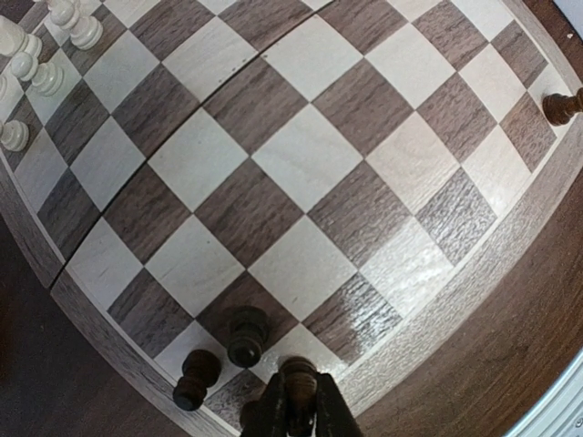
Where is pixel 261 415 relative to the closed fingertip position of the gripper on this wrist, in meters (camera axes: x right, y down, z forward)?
(-0.011, -0.005, -0.026)

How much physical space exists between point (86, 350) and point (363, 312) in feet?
0.518

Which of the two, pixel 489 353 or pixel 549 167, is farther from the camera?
pixel 489 353

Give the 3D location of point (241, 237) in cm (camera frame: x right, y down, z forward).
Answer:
(-2.2, 0.4, 11.3)

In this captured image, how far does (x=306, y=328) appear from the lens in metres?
0.117

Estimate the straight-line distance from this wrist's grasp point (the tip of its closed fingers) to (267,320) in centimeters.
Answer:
3.1

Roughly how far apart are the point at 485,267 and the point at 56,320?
0.764 ft

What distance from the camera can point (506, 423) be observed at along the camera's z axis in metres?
0.154

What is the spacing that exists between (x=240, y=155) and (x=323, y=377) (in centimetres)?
8.2

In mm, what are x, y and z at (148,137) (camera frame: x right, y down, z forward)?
(-60, -36, 109)

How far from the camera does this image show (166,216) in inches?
4.39

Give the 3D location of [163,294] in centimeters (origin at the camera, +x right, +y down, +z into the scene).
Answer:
(-5.5, 2.7, 11.4)

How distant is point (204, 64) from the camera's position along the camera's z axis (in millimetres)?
107

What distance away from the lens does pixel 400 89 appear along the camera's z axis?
0.364 feet

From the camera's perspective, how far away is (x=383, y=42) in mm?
109

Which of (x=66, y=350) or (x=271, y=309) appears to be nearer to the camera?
(x=271, y=309)

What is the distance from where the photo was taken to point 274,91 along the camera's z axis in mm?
109

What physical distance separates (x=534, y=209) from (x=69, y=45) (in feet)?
0.789

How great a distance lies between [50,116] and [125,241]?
2.98 inches

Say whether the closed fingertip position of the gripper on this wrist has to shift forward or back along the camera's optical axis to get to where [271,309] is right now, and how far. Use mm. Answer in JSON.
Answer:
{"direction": "forward", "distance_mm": 23}

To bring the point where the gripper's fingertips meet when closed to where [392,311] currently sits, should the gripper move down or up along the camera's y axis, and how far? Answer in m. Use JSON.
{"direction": "up", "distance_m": 0.019}

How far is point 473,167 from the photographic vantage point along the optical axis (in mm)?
115

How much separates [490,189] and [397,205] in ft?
0.151

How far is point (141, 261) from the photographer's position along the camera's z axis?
113 millimetres

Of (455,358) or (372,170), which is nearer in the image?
(372,170)
